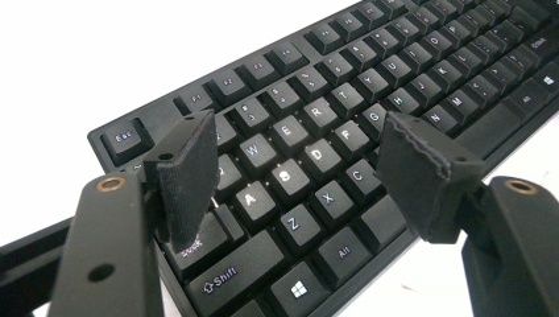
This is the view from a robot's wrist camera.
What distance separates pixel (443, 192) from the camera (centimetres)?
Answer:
6
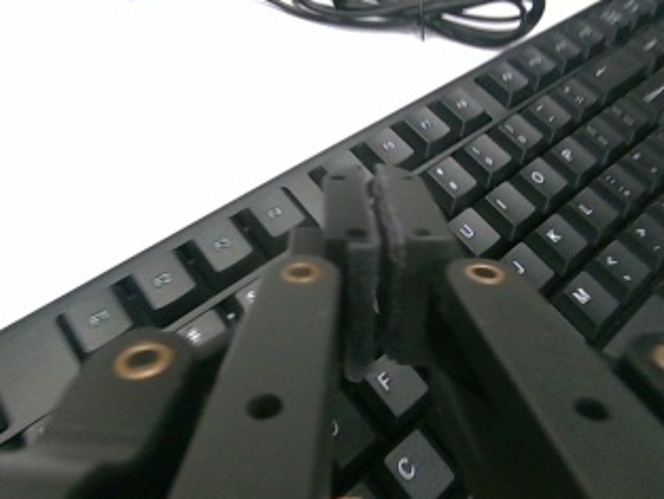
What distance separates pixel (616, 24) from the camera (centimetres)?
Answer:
21
